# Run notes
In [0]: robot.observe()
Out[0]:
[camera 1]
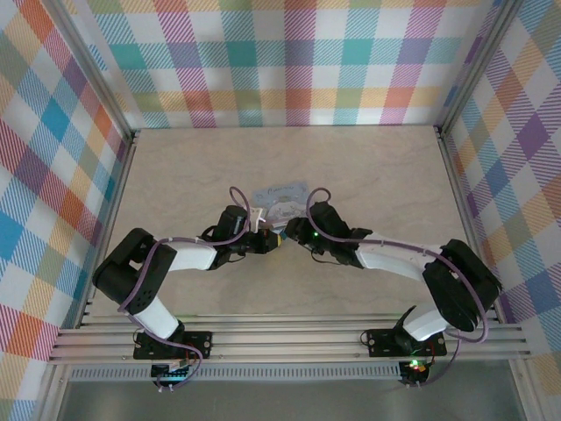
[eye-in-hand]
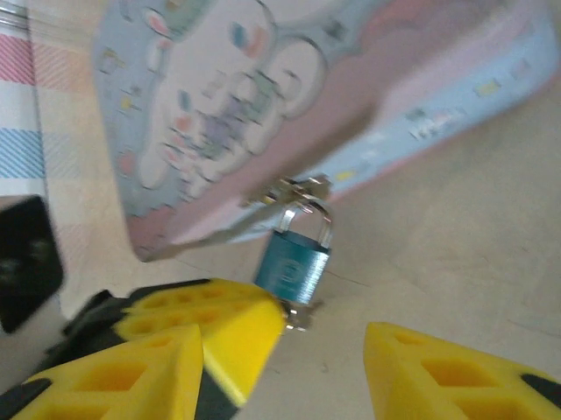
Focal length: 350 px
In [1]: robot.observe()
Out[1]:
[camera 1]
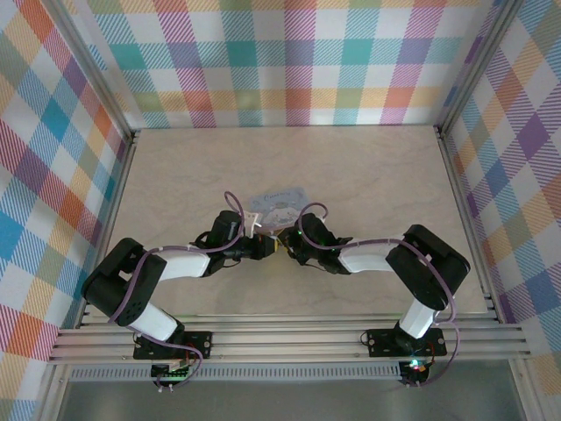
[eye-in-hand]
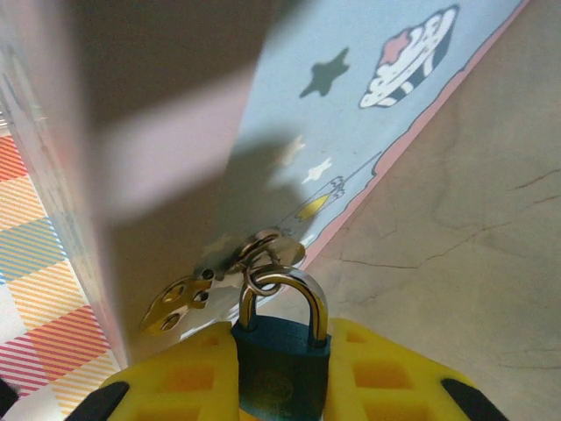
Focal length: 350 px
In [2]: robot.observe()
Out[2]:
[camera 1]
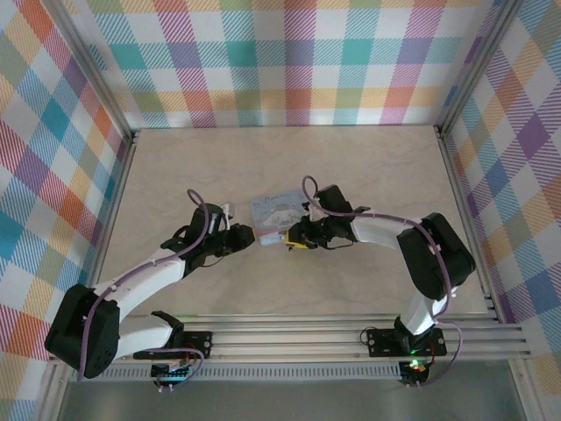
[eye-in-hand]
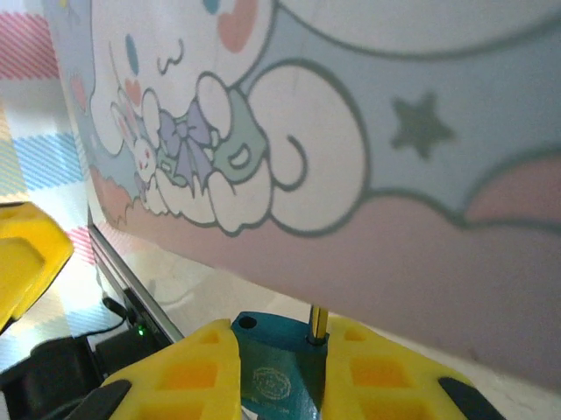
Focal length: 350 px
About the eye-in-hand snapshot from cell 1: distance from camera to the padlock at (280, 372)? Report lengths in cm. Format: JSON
{"value_cm": 7.7}
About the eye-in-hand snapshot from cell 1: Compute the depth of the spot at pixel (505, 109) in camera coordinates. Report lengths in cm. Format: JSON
{"value_cm": 6.8}
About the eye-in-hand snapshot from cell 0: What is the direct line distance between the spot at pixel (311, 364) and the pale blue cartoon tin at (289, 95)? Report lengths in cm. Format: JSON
{"value_cm": 15.3}
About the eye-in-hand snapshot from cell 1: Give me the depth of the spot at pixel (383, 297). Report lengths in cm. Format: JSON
{"value_cm": 11.5}
